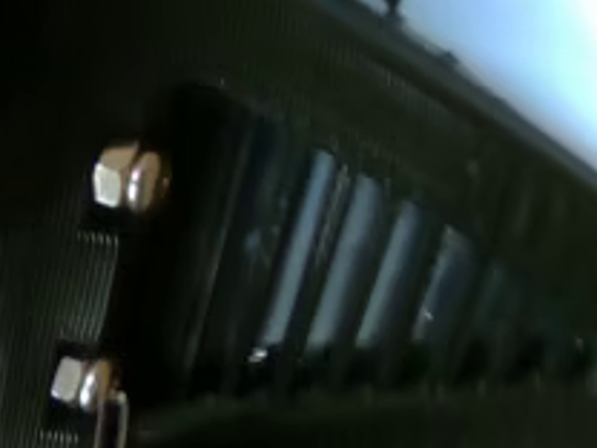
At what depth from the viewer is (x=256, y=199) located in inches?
3.46

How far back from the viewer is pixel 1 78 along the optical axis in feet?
0.244

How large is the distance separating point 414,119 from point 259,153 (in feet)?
0.046

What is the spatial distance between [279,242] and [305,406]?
0.017 metres

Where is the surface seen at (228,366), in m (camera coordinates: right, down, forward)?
(-0.007, 0.014, 0.093)

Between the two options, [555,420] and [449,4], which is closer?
[555,420]

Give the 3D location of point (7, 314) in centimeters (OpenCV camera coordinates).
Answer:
(-2.6, 0.8, 8.2)

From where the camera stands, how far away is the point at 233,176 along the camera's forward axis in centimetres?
8.7

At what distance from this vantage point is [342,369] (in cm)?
9.4

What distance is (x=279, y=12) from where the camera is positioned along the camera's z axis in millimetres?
76

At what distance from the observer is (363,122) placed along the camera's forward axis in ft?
0.265

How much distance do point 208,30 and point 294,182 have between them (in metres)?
0.018

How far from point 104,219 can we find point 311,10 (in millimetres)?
25

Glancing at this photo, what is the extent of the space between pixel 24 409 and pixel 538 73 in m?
0.194

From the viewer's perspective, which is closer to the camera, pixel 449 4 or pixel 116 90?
pixel 116 90

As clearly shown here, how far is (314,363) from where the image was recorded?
9.3cm

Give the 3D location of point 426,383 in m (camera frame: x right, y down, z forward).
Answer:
(0.012, 0.016, 0.095)

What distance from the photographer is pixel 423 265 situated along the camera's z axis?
0.091 metres

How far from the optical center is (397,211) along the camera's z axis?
0.089 meters

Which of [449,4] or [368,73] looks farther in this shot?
[449,4]
